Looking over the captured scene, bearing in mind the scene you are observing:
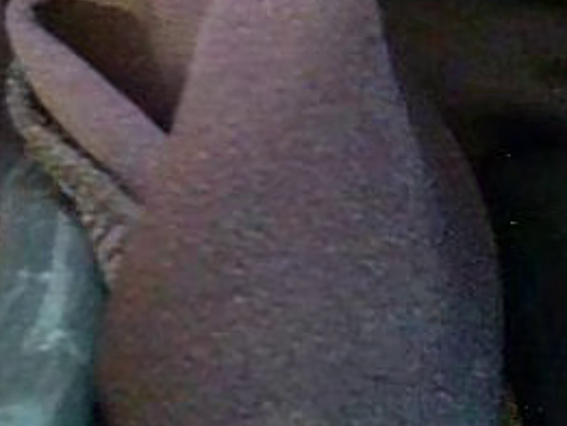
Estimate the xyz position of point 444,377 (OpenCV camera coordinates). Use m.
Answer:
(0.012, 0.012, 0.068)

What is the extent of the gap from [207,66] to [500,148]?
1.48 inches

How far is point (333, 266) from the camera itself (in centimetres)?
6.2

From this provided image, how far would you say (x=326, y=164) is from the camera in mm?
62

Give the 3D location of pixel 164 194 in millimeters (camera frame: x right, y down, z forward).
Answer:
(-8, -1, 60)

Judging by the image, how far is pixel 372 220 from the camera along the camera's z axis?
64 millimetres

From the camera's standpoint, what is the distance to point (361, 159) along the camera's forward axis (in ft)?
0.209

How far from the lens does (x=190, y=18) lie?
2.82 inches

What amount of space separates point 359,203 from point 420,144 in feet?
0.039

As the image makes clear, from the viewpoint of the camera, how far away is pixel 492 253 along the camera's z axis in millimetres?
77

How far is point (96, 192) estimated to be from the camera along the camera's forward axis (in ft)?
0.214

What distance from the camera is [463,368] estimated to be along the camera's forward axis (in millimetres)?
70

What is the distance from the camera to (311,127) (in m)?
0.061

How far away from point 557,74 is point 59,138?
46 mm

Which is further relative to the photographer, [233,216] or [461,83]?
[461,83]

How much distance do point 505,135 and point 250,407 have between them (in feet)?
0.136

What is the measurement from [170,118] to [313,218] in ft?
0.057

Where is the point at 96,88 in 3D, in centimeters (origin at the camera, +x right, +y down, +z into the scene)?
(-1.5, -1.0, 6.9)

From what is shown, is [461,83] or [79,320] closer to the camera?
[79,320]
